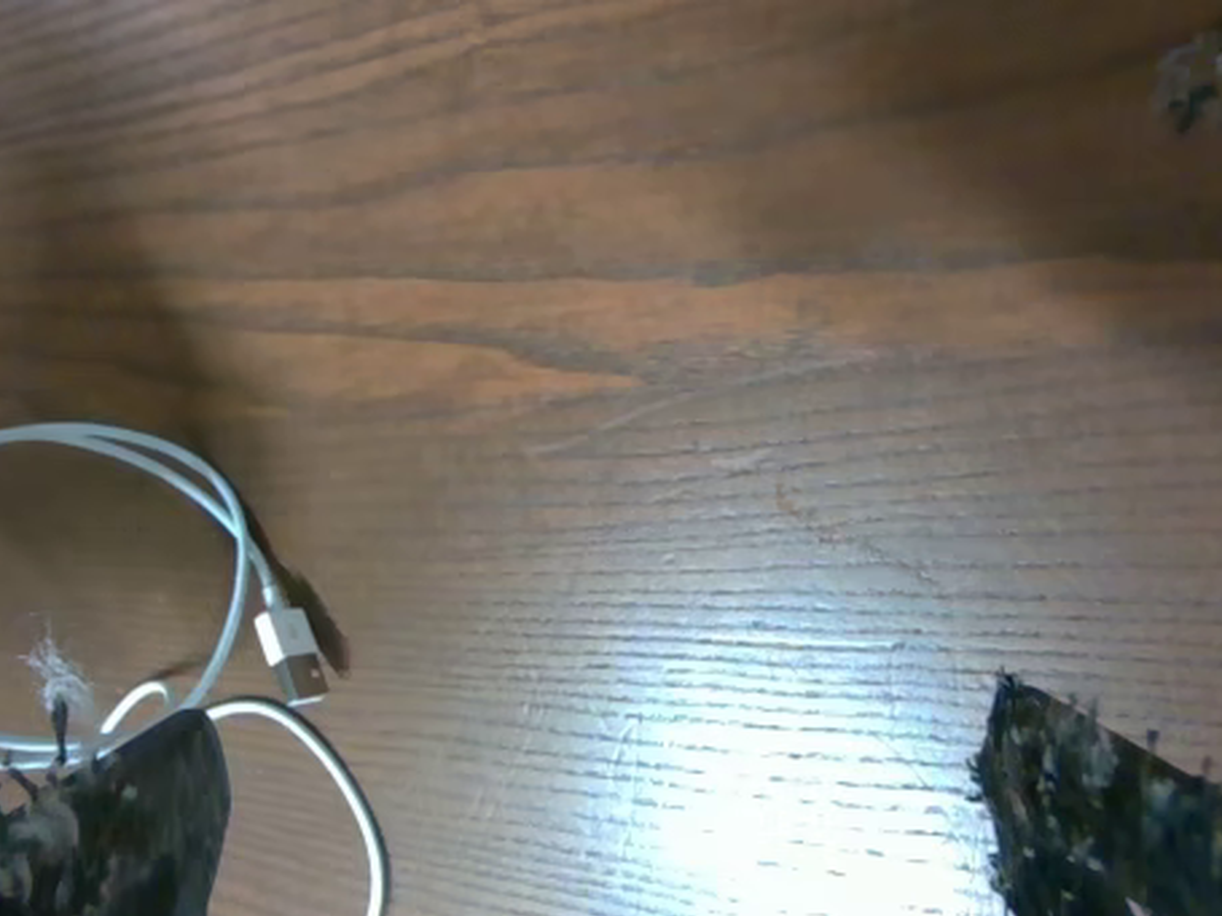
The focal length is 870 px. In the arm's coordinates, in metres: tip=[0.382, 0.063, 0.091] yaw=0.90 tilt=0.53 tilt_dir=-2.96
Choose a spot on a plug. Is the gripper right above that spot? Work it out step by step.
Plug: at (280, 627)
Going straight down, the gripper lands at: (770, 604)
Error right in the image ≈ -0.133 m
Error up in the image ≈ -0.020 m
Image right, in the arm's axes = (cos(yaw), sin(yaw)) = (cos(0.90), sin(0.90)) = (0.622, 0.783)
Image up, in the arm's axes = (-sin(yaw), cos(yaw)) = (-0.783, 0.622)
Move = error right · image right + error up · image up = -0.133 · (0.622, 0.783) + (-0.020) · (-0.783, 0.622) = (-0.067, -0.117) m
New position = tip + move = (0.382, 0.063) + (-0.067, -0.117) = (0.315, -0.054) m
Length of the move = √((-0.067)² + (-0.117)²) = 0.135 m
Lined up (within 0.02 m)? 0.135 ≥ 0.02, so no
